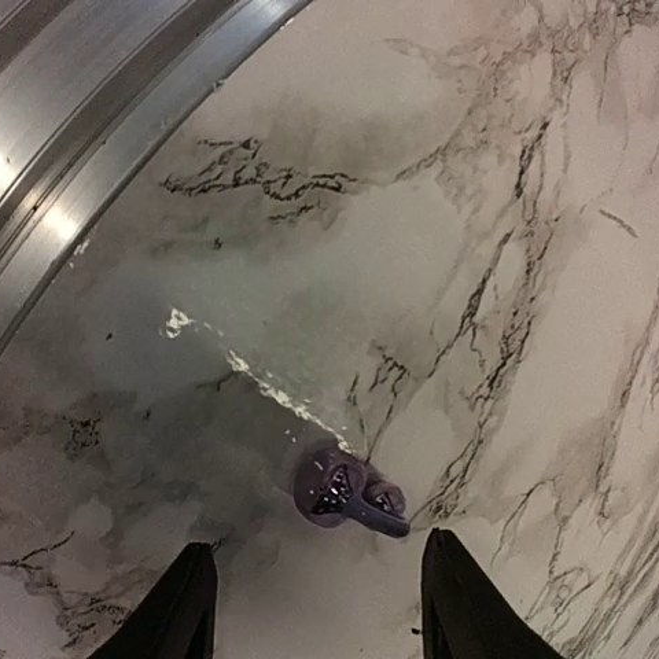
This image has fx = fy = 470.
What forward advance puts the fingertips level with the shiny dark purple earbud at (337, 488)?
1.2 cm
